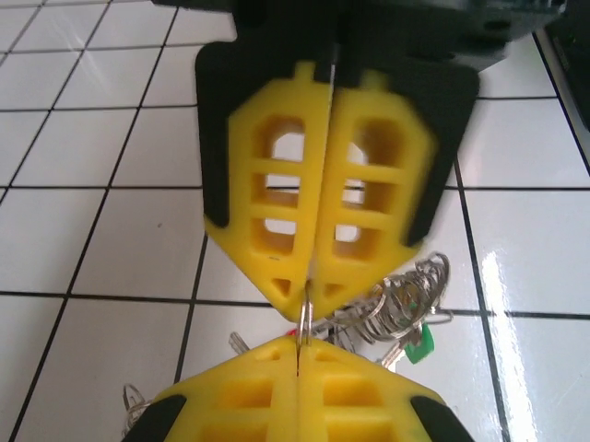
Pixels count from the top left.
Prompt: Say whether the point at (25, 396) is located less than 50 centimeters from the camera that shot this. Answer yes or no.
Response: Yes

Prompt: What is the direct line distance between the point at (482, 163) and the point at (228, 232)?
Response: I'd say 27.7 centimeters.

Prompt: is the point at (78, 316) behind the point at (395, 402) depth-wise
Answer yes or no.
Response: Yes

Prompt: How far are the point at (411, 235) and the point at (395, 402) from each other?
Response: Close to 3.6 centimeters.

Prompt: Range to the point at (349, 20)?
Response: The camera is 6.4 centimeters from the point at (349, 20).

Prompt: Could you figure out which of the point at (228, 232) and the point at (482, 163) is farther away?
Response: The point at (482, 163), it's more distant.

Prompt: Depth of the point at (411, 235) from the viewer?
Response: Looks like 8.2 centimeters.

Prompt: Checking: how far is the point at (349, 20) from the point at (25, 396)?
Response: About 30.1 centimeters, straight-line.

